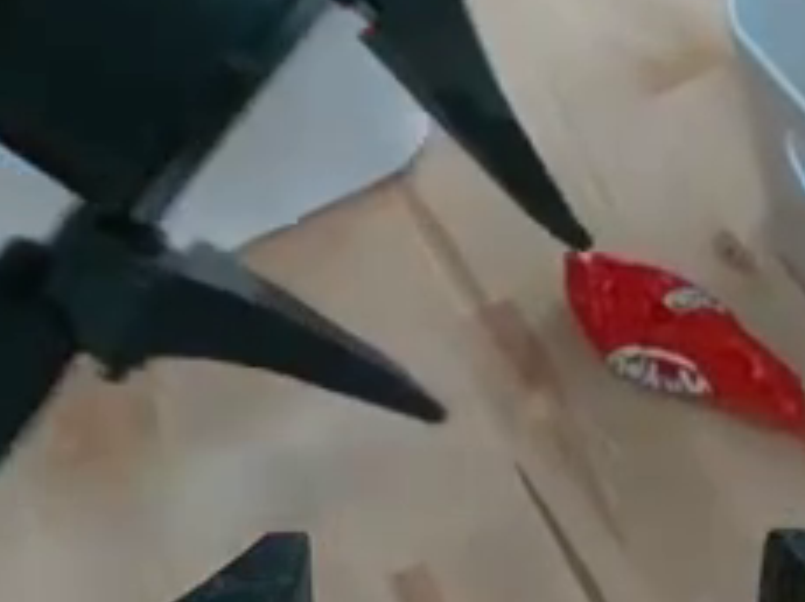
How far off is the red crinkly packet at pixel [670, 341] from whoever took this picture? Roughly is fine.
Around 29 centimeters.
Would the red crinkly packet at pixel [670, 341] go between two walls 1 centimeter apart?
No.
